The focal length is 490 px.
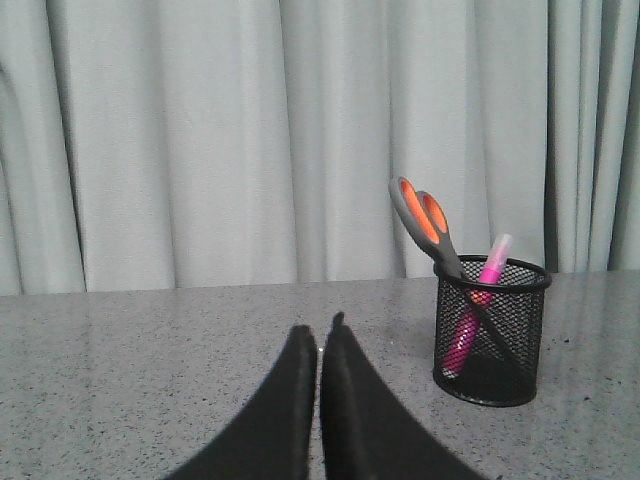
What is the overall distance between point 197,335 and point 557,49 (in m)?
0.601

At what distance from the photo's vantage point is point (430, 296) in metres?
0.620

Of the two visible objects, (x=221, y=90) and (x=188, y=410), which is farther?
(x=221, y=90)

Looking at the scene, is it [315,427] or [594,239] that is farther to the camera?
[594,239]

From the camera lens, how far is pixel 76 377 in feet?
1.369

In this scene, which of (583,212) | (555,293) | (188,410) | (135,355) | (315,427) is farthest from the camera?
(583,212)

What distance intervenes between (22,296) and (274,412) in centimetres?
64.2

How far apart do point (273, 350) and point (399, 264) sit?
0.293 metres

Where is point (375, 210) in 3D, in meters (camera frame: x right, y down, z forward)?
(0.075, -0.013, 0.674)

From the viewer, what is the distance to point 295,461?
0.063 m

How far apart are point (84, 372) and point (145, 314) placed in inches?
5.07

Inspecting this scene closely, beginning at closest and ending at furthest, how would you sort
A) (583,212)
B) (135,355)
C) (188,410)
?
(188,410) < (135,355) < (583,212)

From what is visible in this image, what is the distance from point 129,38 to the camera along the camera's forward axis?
564 millimetres

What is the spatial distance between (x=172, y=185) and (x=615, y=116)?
63.4 centimetres

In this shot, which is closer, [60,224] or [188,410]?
[188,410]

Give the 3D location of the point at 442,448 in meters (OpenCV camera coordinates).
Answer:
(0.017, 0.032, 0.069)

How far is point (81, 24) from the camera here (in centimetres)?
53.9

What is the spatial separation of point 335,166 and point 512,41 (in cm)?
30.4

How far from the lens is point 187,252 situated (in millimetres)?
657

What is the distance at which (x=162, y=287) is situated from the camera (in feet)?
2.078

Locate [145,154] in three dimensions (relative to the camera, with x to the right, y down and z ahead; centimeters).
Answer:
(-21.1, -7.9, 59.7)

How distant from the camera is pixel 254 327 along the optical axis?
0.519 meters

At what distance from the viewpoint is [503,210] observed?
73.8 centimetres
